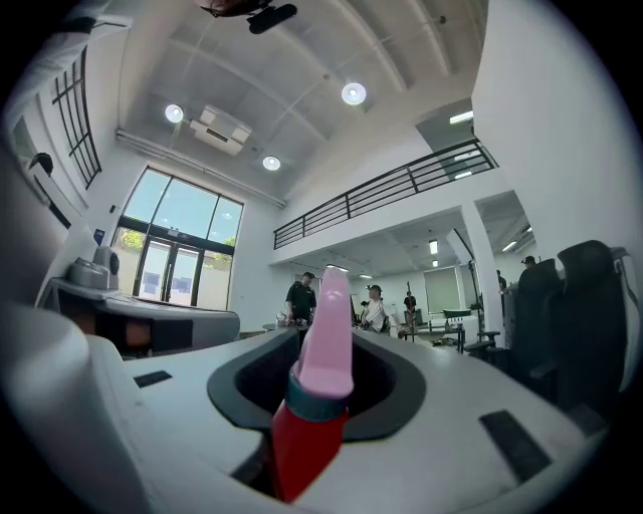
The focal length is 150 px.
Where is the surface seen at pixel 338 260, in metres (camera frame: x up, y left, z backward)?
(-0.166, -0.534, -4.629)

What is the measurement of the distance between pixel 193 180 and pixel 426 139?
6.069 meters

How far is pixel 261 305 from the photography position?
3942 mm

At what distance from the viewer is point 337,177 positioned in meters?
3.511

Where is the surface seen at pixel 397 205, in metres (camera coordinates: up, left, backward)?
(0.799, -1.225, -2.207)

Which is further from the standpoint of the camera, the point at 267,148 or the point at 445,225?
the point at 267,148

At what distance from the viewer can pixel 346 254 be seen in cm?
403.7

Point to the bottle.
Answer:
(320, 351)

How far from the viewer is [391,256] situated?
409.0 centimetres

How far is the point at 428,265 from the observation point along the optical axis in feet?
16.289

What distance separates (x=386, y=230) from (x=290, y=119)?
12.094ft

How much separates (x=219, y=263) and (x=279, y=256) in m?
1.636

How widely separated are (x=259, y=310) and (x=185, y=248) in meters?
2.512

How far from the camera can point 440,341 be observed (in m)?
2.680

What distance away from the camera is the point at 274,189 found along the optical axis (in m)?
4.834

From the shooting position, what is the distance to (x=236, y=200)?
13.539ft

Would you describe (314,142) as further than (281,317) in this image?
Yes
